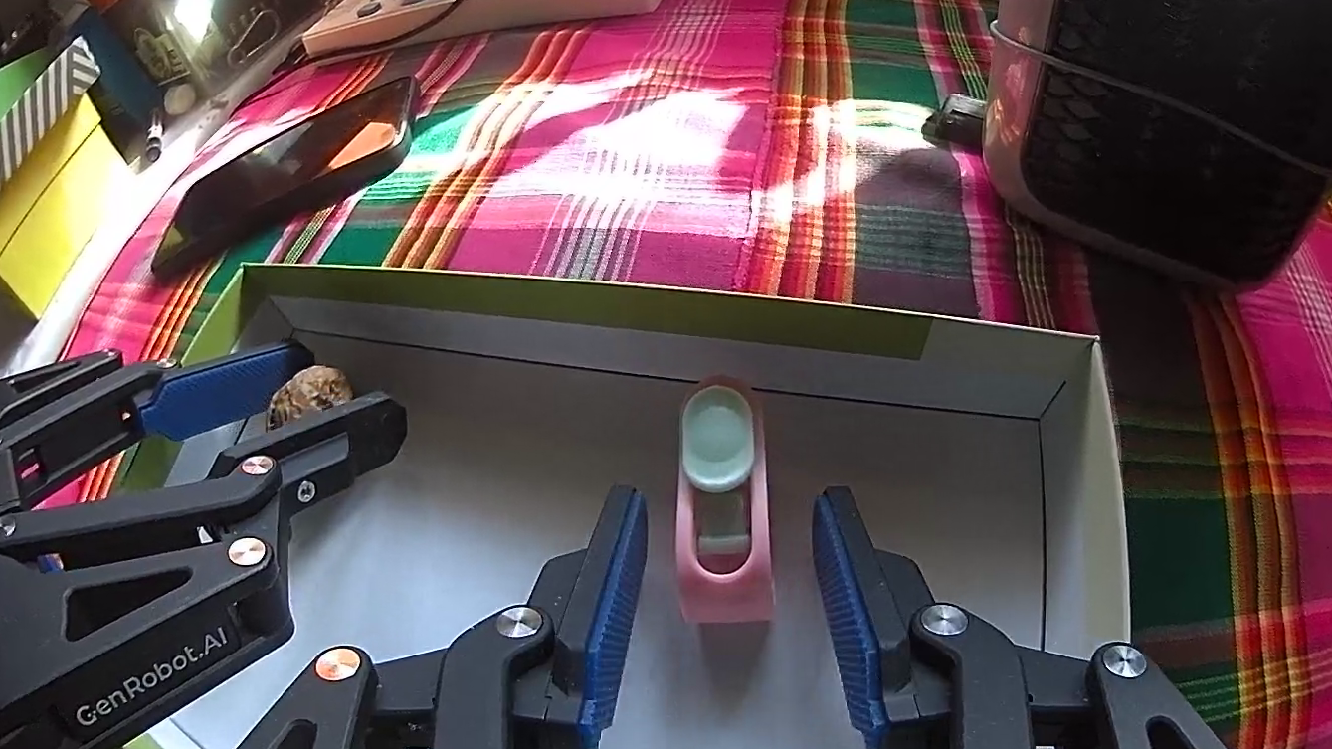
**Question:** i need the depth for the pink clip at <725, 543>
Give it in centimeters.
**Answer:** ~11.2 cm

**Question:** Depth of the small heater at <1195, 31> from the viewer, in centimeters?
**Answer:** ~10.0 cm

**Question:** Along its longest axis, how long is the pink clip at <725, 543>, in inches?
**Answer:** ~2.0 in

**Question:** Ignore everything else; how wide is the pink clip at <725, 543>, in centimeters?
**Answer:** ~1.7 cm

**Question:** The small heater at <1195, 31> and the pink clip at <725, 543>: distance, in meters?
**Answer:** ~0.162 m

